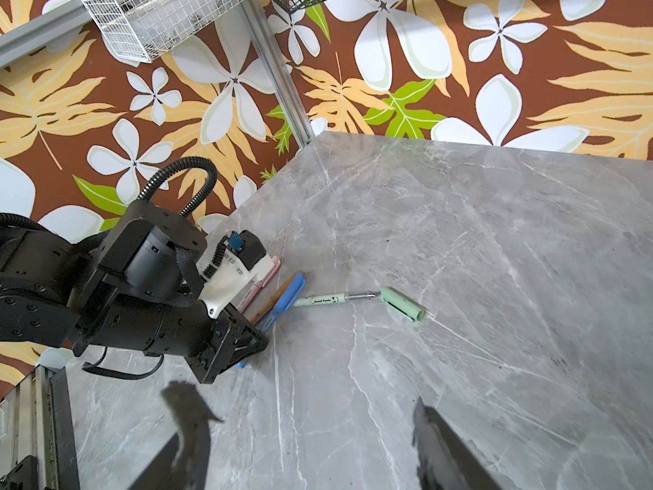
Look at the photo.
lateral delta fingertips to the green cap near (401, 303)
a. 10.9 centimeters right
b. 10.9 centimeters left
a
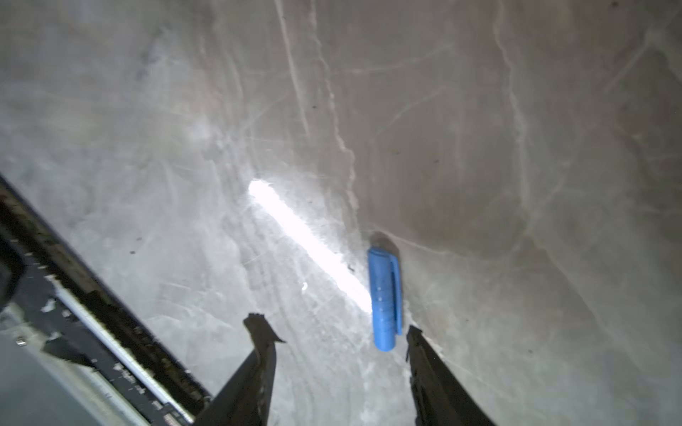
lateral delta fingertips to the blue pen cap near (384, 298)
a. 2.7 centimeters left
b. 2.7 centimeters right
b
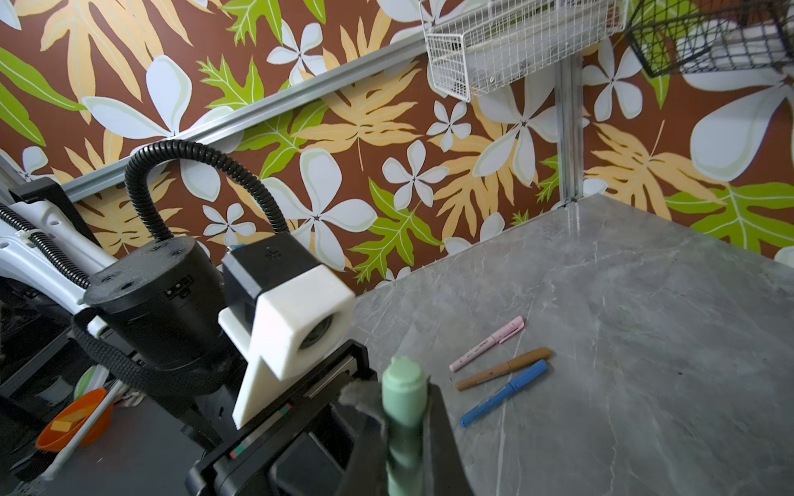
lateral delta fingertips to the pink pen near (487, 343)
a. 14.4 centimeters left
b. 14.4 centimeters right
b
